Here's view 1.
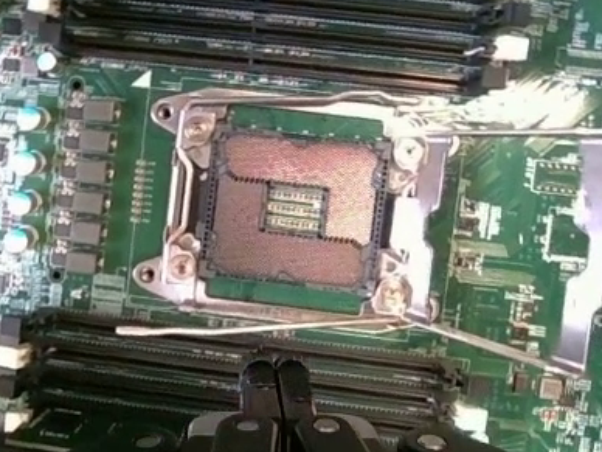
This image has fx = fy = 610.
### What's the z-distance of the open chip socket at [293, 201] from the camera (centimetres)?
20.6 centimetres from the camera.

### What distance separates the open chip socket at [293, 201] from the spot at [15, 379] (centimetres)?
My estimate is 10.8 centimetres.

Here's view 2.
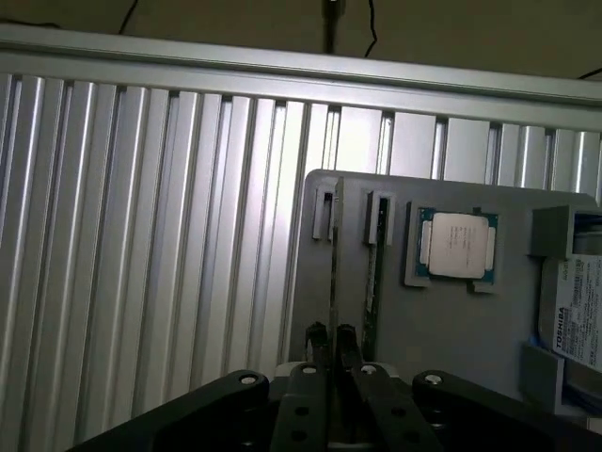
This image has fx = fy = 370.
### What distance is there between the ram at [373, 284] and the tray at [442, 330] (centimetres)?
It comes to 6.3 centimetres.

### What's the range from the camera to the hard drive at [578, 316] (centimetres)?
Approximately 21.1 centimetres.

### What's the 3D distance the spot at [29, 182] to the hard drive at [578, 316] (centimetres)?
Best guess: 37.8 centimetres.

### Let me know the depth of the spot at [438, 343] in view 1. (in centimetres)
Around 21.2 centimetres.

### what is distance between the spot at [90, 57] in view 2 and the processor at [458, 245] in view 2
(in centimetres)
Around 30.2 centimetres.

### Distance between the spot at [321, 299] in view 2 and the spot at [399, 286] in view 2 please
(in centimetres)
About 5.5 centimetres apart.

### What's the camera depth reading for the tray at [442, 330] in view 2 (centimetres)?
Roughly 25.6 centimetres.

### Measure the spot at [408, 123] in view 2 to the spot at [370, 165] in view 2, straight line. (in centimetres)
About 4.2 centimetres, straight-line.

